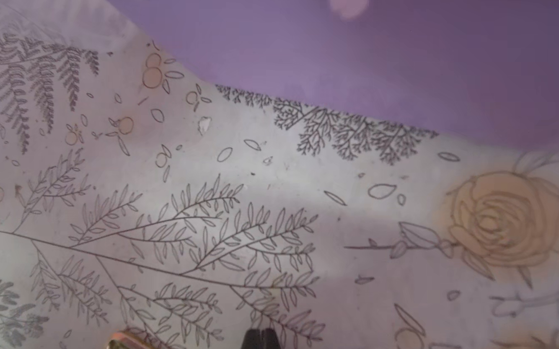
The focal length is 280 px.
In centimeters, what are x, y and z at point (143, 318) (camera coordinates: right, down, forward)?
(-5.6, 5.5, 11.0)

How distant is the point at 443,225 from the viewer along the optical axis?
0.090 m

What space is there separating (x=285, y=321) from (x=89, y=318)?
3.50 inches

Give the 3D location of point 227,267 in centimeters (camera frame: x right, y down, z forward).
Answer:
(-2.0, 3.3, 10.5)

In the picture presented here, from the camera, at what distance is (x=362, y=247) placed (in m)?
0.095

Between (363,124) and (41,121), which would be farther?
(41,121)

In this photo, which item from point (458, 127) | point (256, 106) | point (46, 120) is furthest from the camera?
point (46, 120)

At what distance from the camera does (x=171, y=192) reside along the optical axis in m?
0.116

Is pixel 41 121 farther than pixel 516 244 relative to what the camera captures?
Yes

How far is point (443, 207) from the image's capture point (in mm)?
91

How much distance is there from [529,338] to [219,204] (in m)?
0.102

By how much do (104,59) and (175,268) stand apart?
10.5cm

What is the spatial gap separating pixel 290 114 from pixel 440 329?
82 millimetres

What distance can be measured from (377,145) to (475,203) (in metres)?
0.033

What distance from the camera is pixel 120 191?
12.3 centimetres

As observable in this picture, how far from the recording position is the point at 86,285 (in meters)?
0.120

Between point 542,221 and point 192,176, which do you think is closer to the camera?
point 542,221

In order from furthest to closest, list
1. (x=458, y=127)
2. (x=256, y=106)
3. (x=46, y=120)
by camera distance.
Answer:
(x=46, y=120), (x=256, y=106), (x=458, y=127)

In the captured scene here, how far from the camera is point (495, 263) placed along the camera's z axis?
3.36 inches

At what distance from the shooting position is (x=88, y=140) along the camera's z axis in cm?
13.3

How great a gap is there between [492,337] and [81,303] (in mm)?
154

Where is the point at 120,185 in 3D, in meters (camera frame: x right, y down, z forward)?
(-0.072, 0.005, 0.123)

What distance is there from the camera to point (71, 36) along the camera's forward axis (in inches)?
5.77
